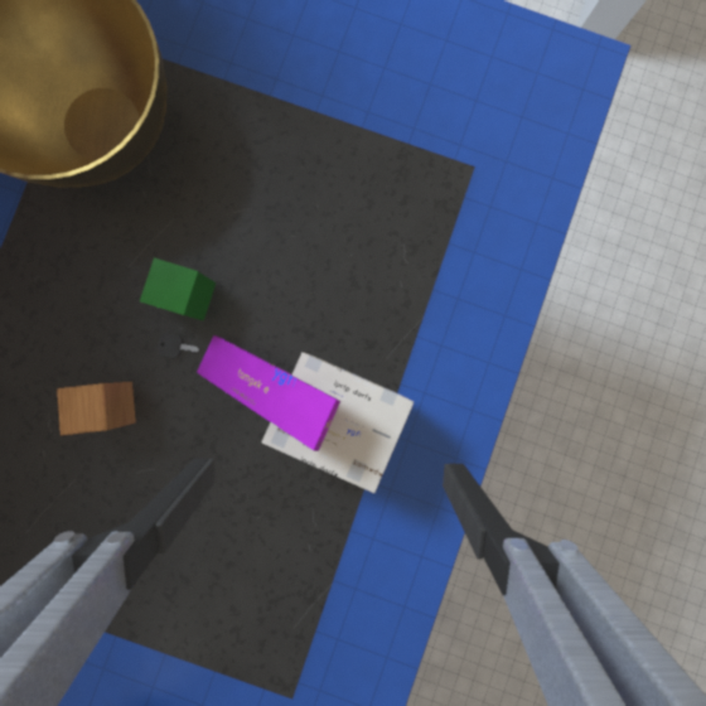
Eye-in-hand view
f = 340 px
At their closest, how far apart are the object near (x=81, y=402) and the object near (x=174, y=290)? 80 millimetres
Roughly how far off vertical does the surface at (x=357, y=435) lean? 90 deg
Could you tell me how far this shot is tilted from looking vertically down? 2 deg
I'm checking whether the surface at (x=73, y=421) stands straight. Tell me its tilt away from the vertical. 90 deg
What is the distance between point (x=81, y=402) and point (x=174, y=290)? 129 millimetres
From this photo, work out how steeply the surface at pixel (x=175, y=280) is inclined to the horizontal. 0 deg
